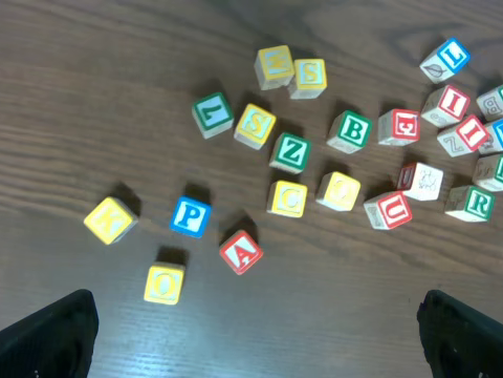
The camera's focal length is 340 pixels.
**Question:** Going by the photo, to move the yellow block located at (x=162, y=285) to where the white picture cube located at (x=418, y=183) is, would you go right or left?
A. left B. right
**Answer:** B. right

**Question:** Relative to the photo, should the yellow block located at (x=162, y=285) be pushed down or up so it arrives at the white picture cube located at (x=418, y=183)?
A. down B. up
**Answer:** B. up

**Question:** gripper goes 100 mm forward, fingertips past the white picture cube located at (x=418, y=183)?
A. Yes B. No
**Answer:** B. No

